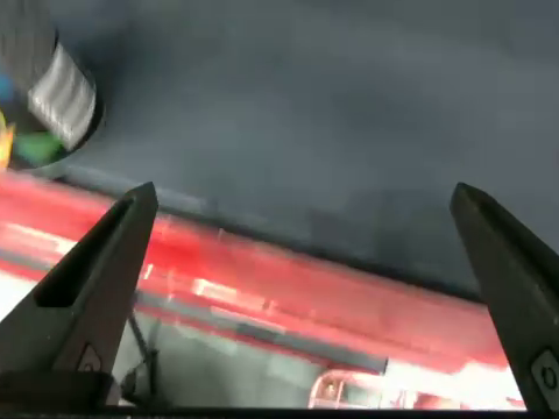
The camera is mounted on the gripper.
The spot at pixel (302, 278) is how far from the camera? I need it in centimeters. about 17.6 cm
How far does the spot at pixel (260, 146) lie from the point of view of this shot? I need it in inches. about 7.4 in
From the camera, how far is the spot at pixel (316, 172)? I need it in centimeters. about 18.4 cm
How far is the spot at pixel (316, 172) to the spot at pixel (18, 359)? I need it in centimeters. about 14.2 cm
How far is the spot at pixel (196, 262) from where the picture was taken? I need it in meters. about 0.187 m
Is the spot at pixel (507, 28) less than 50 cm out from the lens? yes
